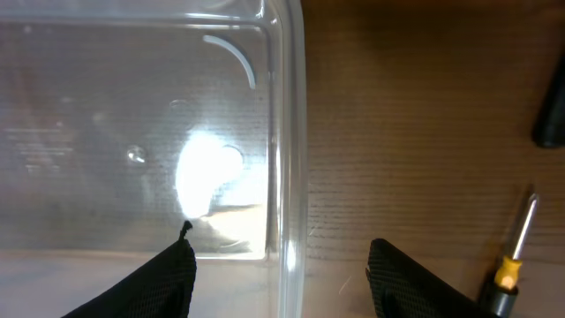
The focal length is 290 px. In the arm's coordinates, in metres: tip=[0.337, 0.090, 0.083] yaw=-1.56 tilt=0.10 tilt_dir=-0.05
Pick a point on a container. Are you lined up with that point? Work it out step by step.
Container: pixel (154, 87)
Spot straight below the gripper: (279, 162)
Gap right in the image ≈ -0.075 m
Gap up in the image ≈ 0.049 m
Image right, in the arm's axes = (cos(yaw), sin(yaw)) = (cos(-1.56), sin(-1.56)) = (0.011, -1.000)
Image up, in the arm's axes = (-sin(yaw), cos(yaw)) = (1.000, 0.011)
Move = gap right × image right + gap up × image up = -0.075 × (0.011, -1.000) + 0.049 × (1.000, 0.011) = (0.048, 0.076) m
Goal = tip + move = (0.337, 0.090) + (0.048, 0.076) = (0.385, 0.166) m
Length of the move = √(0.048² + 0.076²) = 0.090 m
Lined up (within 0.02 m)? 0.090 ≥ 0.02, so no
